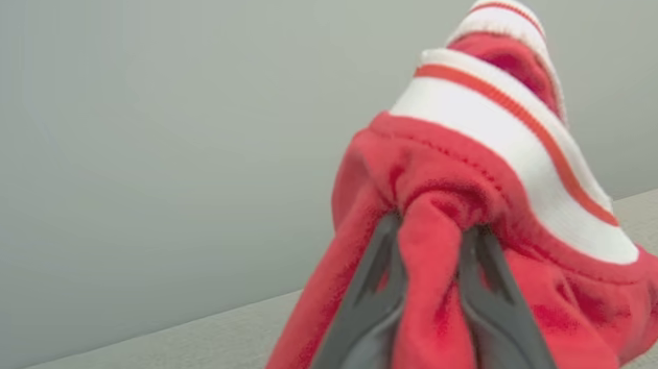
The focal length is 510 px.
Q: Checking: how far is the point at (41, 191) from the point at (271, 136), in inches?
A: 9.1in
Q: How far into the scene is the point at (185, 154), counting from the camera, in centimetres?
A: 55.8cm
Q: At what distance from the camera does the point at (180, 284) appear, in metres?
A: 0.644m
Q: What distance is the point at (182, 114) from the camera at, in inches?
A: 21.1in
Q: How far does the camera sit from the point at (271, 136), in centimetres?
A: 56.5cm
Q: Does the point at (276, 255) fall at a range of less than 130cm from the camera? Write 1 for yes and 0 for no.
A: 1
